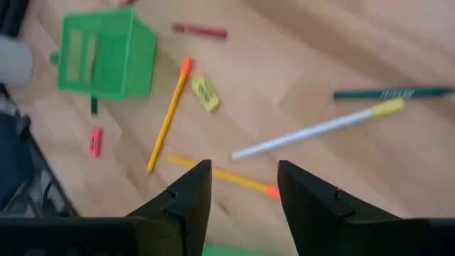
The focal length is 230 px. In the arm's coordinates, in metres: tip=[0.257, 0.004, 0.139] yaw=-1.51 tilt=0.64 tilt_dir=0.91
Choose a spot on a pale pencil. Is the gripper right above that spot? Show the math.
Pale pencil: at (316, 130)
Spot straight below the gripper: (305, 153)
Offset right in the picture ~ 0.012 m
Offset up in the picture ~ 0.024 m
Picture right, in the arm's axes = (cos(yaw), sin(yaw)) = (cos(-1.51), sin(-1.51)) = (0.061, -0.998)
Picture up, in the arm's axes = (-sin(yaw), cos(yaw)) = (0.998, 0.061)
Move = offset right * picture right + offset up * picture up = 0.012 * (0.061, -0.998) + 0.024 * (0.998, 0.061) = (0.025, -0.011) m
Goal = tip + move = (0.257, 0.004) + (0.025, -0.011) = (0.282, -0.007) m
Distance to move = sqrt(0.025**2 + (-0.011)**2) = 0.027 m
Lined up (within 0.02 m)? 0.027 >= 0.02, so no
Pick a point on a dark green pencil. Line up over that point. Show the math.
Dark green pencil: at (393, 92)
Spot straight below the gripper: (305, 153)
Offset right in the picture ~ 0.077 m
Offset up in the picture ~ 0.056 m
Picture right, in the arm's axes = (cos(yaw), sin(yaw)) = (cos(-1.51), sin(-1.51)) = (0.061, -0.998)
Picture up, in the arm's axes = (-sin(yaw), cos(yaw)) = (0.998, 0.061)
Move = offset right * picture right + offset up * picture up = 0.077 * (0.061, -0.998) + 0.056 * (0.998, 0.061) = (0.061, -0.073) m
Goal = tip + move = (0.257, 0.004) + (0.061, -0.073) = (0.318, -0.069) m
Distance to move = sqrt(0.061**2 + (-0.073)**2) = 0.095 m
Lined up already (within 0.02 m)? 0.095 >= 0.02, so no
